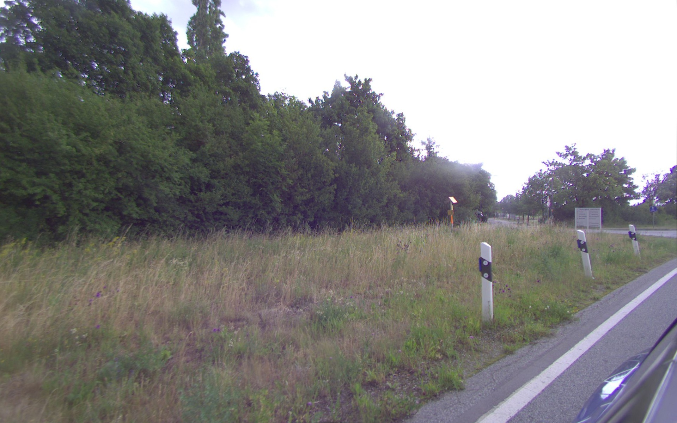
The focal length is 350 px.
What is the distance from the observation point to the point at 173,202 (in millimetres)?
11831

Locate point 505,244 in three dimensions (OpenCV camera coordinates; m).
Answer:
(6.22, 1.28, 12.66)

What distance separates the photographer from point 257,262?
803 cm

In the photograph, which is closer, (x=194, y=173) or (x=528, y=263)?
(x=528, y=263)

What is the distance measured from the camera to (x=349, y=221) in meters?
17.9

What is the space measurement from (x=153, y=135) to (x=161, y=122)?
2750mm

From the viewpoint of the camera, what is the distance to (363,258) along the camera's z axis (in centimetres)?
875

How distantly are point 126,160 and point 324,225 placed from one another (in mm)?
8215

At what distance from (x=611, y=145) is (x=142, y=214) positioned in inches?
2297

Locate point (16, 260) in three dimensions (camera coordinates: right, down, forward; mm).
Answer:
(-6340, 1020, 6979)

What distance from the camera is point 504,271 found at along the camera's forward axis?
849cm

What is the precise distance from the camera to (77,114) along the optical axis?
9776 mm

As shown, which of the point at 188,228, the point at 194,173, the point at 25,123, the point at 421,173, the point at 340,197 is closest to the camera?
the point at 25,123

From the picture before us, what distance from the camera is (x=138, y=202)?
11568 mm

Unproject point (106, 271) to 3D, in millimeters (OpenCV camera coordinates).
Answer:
(-4325, 1178, 6660)

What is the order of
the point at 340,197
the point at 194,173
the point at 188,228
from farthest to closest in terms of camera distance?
the point at 340,197 → the point at 188,228 → the point at 194,173

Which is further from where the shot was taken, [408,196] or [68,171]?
[408,196]

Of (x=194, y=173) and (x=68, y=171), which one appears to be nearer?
(x=68, y=171)

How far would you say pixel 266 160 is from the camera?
15.3 m

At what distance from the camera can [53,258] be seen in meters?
6.99

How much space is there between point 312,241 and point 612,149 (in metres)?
54.0

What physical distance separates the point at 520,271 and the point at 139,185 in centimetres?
1107

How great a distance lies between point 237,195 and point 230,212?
0.71 meters
